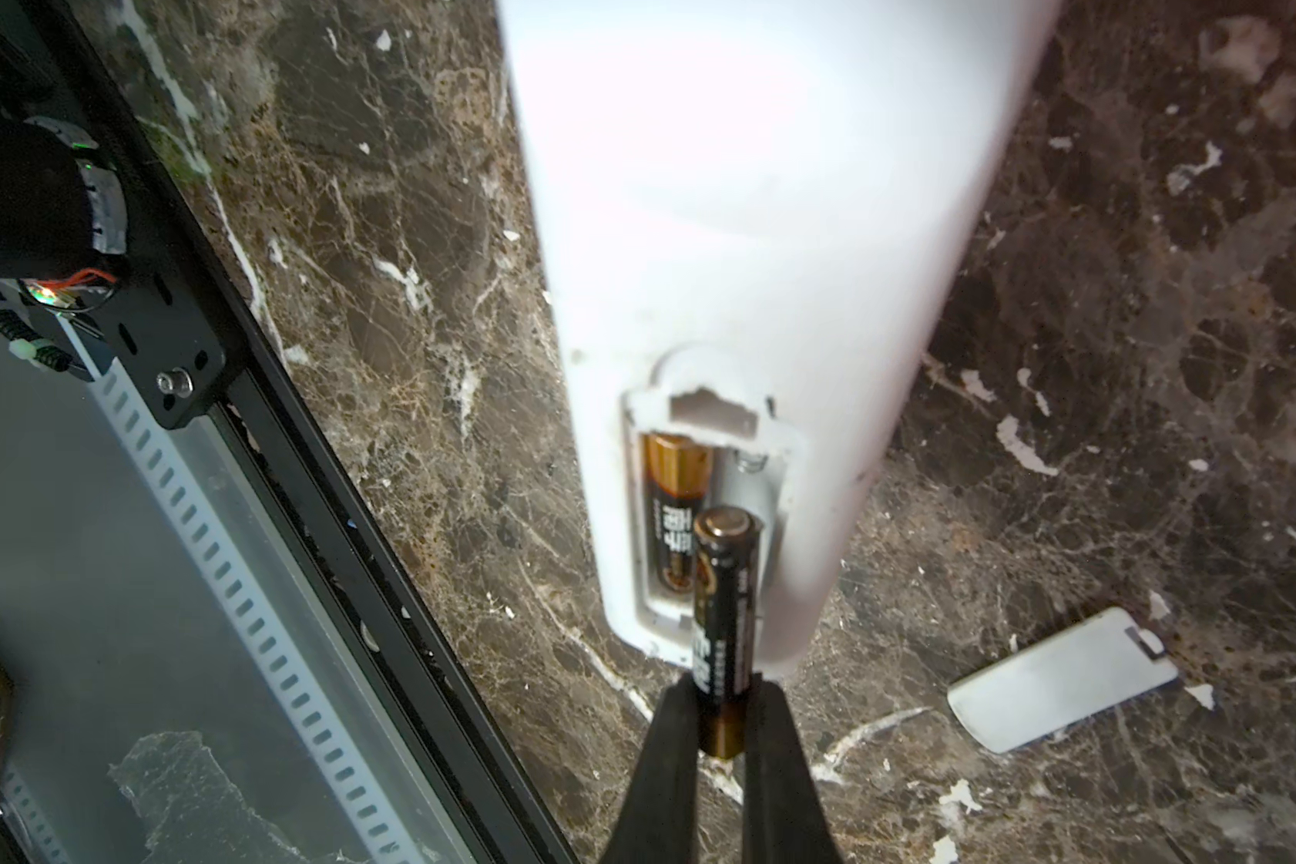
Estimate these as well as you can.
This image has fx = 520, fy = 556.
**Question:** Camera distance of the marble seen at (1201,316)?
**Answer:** 5.4 in

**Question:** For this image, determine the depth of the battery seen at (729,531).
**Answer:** 3.2 in

